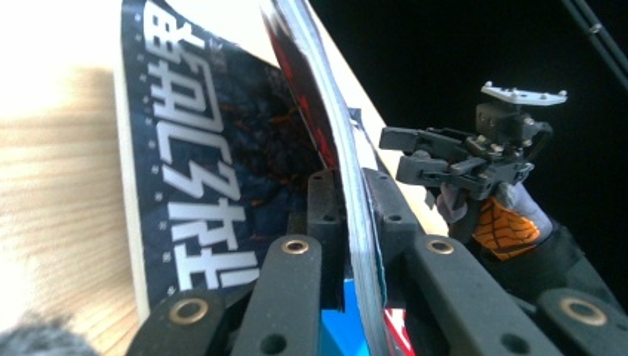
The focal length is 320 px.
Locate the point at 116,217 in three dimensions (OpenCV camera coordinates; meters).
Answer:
(-0.109, 0.021, 0.176)

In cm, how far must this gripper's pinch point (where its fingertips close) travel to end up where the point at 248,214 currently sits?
7.2

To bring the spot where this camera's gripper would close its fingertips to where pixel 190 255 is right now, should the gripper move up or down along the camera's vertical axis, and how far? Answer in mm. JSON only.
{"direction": "down", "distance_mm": 25}

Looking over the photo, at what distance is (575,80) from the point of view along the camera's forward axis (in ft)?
3.233

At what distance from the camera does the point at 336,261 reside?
0.082m

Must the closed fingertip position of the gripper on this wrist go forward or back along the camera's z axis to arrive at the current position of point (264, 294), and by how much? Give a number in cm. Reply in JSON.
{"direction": "back", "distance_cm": 5.7}

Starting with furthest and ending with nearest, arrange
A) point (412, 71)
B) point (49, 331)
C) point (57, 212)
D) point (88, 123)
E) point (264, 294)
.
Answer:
point (412, 71)
point (88, 123)
point (57, 212)
point (49, 331)
point (264, 294)

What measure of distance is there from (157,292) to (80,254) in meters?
0.067

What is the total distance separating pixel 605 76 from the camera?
95.2 cm

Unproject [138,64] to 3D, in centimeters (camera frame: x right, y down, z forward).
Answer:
(-9.1, -5.9, 16.5)

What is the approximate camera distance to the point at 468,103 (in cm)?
113.7

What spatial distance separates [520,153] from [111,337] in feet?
1.122

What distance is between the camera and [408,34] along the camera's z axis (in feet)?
3.931

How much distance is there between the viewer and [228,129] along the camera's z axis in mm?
191

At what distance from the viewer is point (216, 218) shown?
0.154 m

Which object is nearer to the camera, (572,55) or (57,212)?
(57,212)

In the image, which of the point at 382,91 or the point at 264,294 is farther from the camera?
the point at 382,91

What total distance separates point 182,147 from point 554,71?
1.222 meters

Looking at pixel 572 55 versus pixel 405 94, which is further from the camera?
pixel 405 94

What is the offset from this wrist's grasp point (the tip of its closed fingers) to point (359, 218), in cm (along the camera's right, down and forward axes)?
(0.2, 0.3, -3.1)

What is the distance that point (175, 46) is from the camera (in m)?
0.193

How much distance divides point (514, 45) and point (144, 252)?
125.0 cm

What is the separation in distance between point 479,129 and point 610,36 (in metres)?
0.965

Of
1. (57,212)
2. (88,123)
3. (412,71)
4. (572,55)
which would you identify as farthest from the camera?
(412,71)

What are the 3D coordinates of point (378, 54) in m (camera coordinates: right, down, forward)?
(0.251, -0.489, 1.265)

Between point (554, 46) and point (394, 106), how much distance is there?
52.7cm

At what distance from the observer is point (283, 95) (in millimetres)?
259
